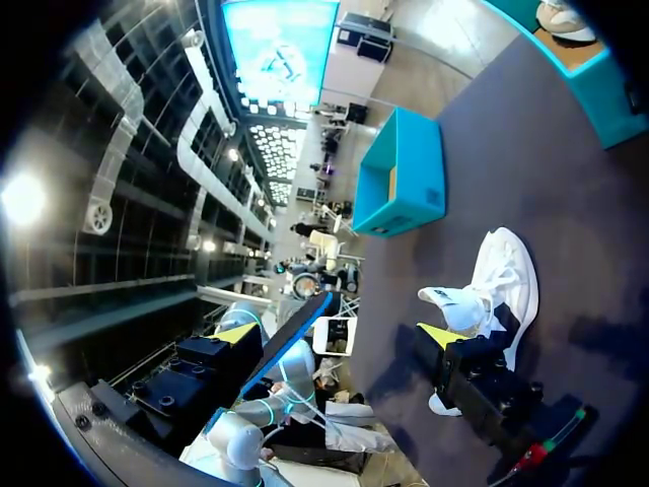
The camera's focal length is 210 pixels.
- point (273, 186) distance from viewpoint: 707 cm.
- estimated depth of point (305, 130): 623 cm.
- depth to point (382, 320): 72 cm.
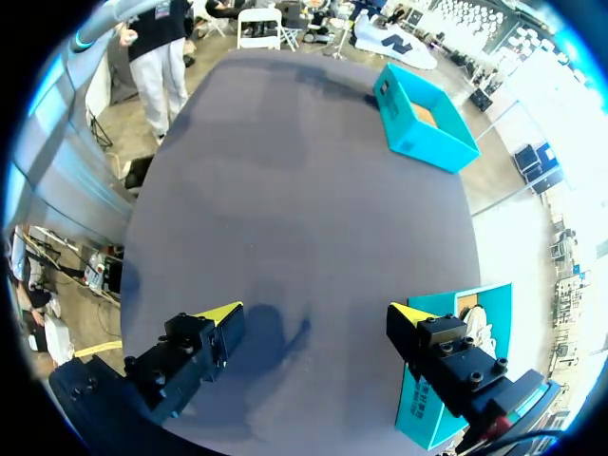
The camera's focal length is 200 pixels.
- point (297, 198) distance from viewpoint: 41 cm.
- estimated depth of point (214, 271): 33 cm.
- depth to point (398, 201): 47 cm.
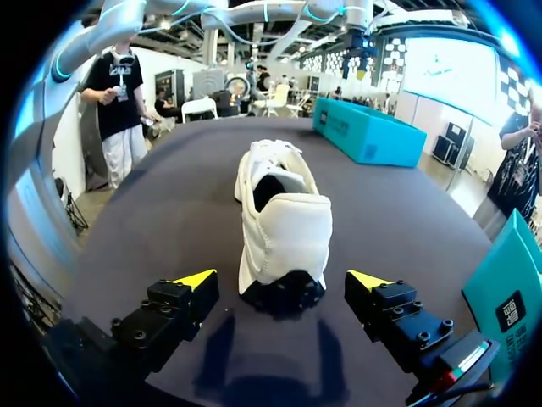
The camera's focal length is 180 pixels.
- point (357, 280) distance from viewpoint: 8 cm.
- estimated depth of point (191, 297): 8 cm.
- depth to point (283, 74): 510 cm.
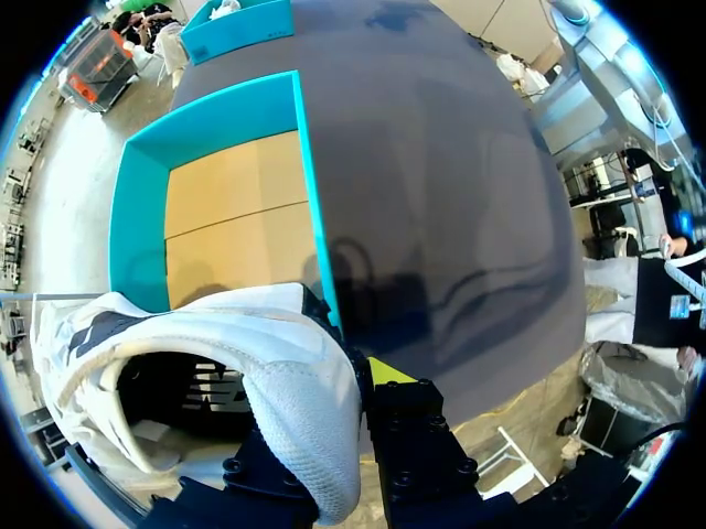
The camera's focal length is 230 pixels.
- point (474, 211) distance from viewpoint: 37 cm.
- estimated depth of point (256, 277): 33 cm.
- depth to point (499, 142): 39 cm.
